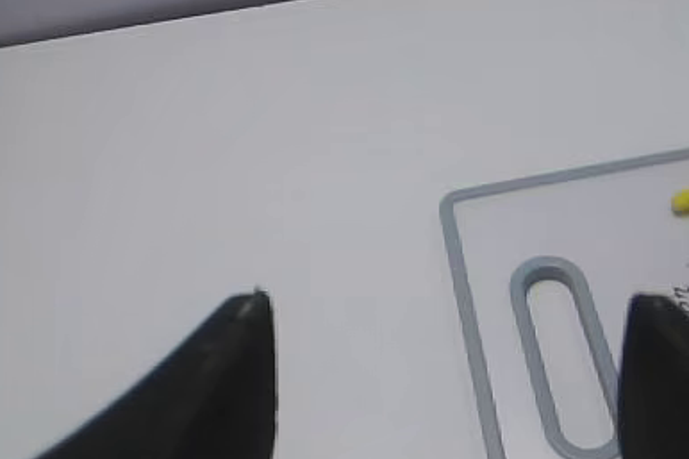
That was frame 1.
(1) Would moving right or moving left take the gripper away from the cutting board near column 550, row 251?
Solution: left
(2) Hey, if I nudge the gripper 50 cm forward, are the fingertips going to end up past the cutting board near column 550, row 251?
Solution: Yes.
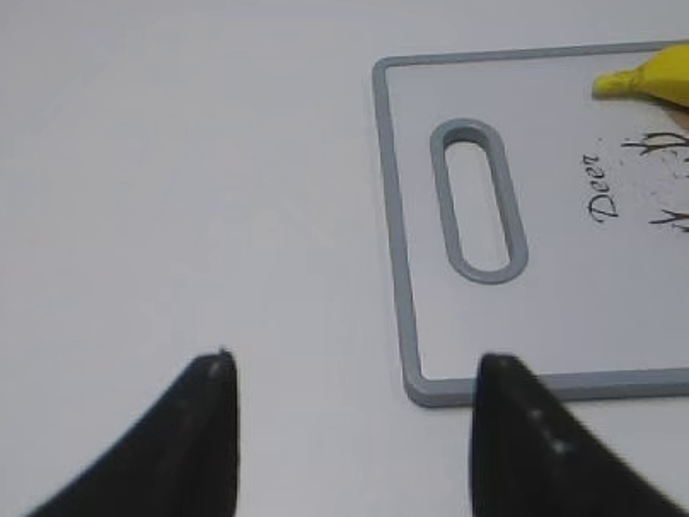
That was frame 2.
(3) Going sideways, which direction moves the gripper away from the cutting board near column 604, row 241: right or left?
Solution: left
